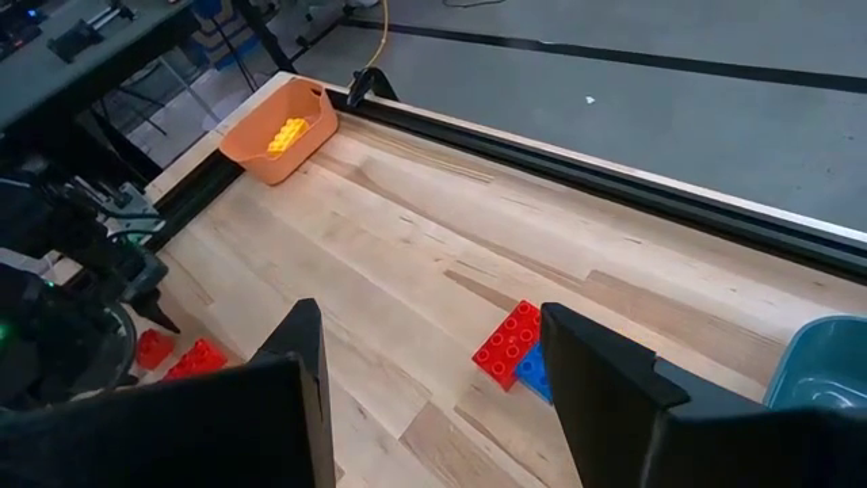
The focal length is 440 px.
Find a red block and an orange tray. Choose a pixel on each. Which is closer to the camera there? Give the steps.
Red block: pixel (501, 353), depth ≈ 33.3 cm
Orange tray: pixel (300, 100), depth ≈ 65.7 cm
Depths: 33.3 < 65.7
Closer to the camera: red block
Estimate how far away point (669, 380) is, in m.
0.067
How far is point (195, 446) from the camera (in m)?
0.049
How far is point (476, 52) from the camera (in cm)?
232.0
